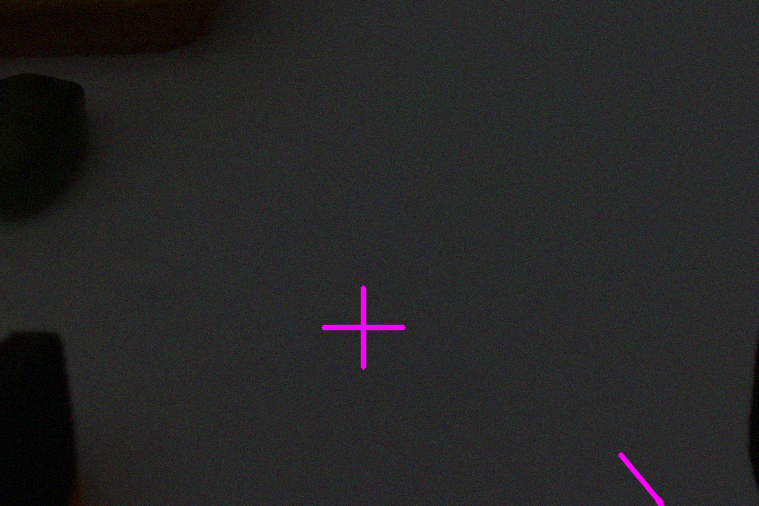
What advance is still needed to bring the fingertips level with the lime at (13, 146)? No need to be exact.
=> About 308 millimetres along the axis.
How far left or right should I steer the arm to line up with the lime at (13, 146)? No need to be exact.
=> That's 169 millimetres to the left.
